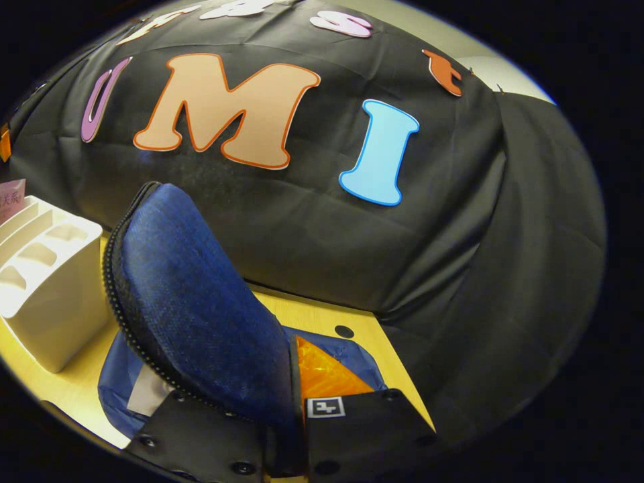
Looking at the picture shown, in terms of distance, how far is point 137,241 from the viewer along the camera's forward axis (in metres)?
0.057

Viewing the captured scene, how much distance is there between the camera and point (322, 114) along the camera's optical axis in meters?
0.406

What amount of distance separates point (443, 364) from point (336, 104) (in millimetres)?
1075

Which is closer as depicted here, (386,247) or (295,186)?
(295,186)

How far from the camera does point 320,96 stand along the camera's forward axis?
389 mm

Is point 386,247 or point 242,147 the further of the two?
point 386,247

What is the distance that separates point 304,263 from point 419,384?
84.3 centimetres

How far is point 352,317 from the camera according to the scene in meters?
0.620

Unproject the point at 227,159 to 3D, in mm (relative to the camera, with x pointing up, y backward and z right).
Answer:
(200, -393, -193)

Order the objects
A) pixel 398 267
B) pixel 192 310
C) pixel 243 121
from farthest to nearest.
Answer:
pixel 398 267 → pixel 243 121 → pixel 192 310

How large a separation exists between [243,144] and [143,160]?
0.822 feet

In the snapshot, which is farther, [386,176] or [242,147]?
[386,176]

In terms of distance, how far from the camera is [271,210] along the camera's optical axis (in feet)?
1.529

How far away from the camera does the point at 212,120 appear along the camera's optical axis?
1.120 ft

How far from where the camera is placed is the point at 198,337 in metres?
0.060

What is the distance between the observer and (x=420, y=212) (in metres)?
0.549

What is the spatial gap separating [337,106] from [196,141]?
327 mm

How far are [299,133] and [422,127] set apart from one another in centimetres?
35.9

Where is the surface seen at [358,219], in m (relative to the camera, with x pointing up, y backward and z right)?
(0.060, -0.514, 0.090)

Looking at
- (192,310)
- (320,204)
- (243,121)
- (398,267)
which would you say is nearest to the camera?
(192,310)

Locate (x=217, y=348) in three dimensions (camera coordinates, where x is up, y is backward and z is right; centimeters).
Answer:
(-4.7, -6.5, -3.8)

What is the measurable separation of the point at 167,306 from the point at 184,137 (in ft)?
1.537

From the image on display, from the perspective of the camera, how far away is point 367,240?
54.1 cm
